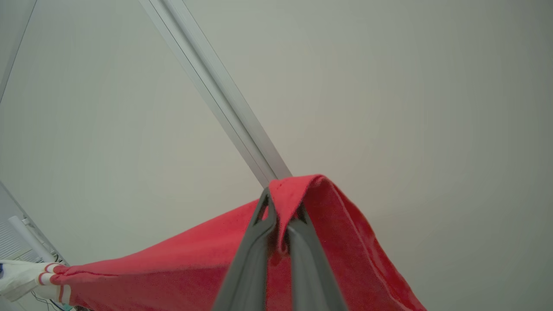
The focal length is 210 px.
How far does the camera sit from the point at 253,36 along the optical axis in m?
0.34

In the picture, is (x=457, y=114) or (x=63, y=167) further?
(x=63, y=167)

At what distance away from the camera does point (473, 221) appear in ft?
1.01

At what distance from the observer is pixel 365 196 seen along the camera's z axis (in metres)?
0.36

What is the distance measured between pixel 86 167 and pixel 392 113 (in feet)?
2.39

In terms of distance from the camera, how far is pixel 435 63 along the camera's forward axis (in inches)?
10.51

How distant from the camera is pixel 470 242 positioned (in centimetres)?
31.8

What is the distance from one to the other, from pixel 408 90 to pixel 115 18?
557mm

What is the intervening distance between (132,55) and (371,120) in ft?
1.57

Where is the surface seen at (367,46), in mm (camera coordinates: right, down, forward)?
(124, -173, 288)

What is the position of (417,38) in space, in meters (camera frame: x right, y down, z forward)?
(0.179, -0.172, 0.265)

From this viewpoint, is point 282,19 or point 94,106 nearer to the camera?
point 282,19

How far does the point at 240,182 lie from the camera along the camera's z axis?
44.2cm

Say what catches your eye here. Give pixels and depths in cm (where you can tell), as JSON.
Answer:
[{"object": "slanted aluminium strip", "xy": [215, 90], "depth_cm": 39.3}, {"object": "garment", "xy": [181, 264]}]

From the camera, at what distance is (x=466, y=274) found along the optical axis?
0.34m

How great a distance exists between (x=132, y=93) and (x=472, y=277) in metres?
0.73

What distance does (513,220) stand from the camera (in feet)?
0.94

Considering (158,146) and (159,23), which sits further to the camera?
(158,146)
